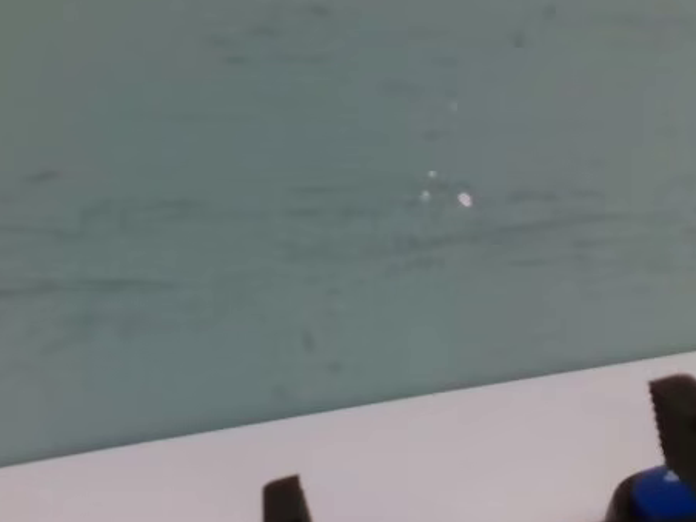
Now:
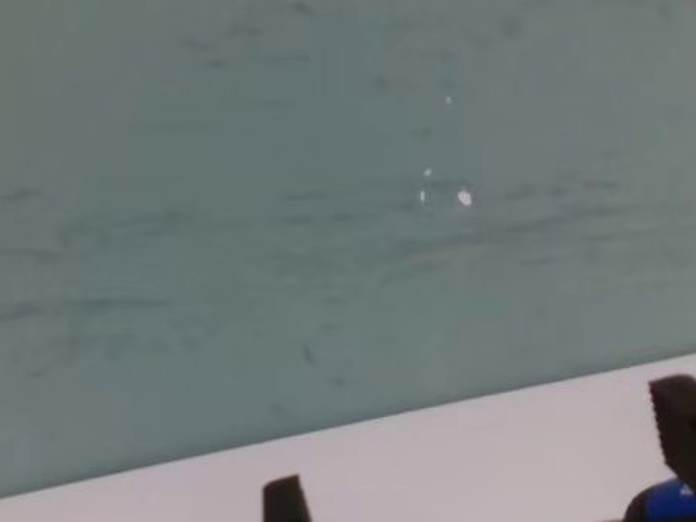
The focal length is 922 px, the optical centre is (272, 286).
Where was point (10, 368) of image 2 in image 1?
[24, 342]
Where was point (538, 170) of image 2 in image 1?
[534, 176]
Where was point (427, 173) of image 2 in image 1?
[431, 174]
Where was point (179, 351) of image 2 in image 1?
[187, 333]
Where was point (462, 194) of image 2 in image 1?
[463, 196]
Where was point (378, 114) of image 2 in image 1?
[387, 115]
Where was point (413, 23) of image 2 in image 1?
[425, 31]
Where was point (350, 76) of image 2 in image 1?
[363, 77]
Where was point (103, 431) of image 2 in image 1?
[111, 407]
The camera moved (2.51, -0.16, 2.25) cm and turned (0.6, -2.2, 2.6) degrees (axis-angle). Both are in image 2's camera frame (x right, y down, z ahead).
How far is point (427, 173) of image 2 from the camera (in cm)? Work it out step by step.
In image 1: (431, 174)
Lens distortion: small
With the camera's turn undone = (431, 174) rotated by (-0.6, 2.2, -2.6) degrees = (462, 175)
Disparity in x = 462 - 427 = 35 px
Pixels from centre = 462 - 272 = 190 px
Depth = (focal length * move right - pixels from centre * move ahead) / disparity = (922 * 2.51 - 190 * 2.25) / 35 = (2314.22 - 427.5) / 35 = 1886.72 / 35 = 53.9 cm
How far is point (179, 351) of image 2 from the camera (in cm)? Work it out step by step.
In image 1: (187, 333)
Lens distortion: small
With the camera's turn undone = (187, 333) rotated by (-0.6, 2.2, -2.6) degrees = (225, 346)
Disparity in x = 225 - 179 = 46 px
Pixels from centre = 225 - 272 = -47 px
Depth = (focal length * move right - pixels from centre * move ahead) / disparity = (922 * 2.51 - (-47) * 2.25) / 46 = (2314.22 - (-105.75)) / 46 = 2419.97 / 46 = 52.6 cm
